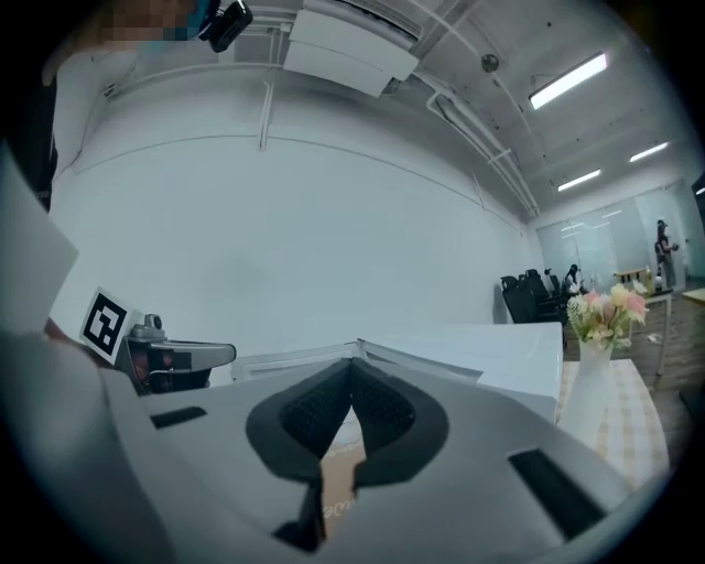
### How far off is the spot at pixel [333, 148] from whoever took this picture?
96.4 cm.

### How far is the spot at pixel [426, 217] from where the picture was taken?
124.5 cm.

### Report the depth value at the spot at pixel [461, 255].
138.6 cm.

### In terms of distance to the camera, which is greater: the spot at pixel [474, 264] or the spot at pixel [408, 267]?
The spot at pixel [474, 264].

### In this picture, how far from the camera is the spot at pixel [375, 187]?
105.3 cm.

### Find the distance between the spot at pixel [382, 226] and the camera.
102.0 cm.

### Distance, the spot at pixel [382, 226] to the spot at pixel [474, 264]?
115.7 cm.

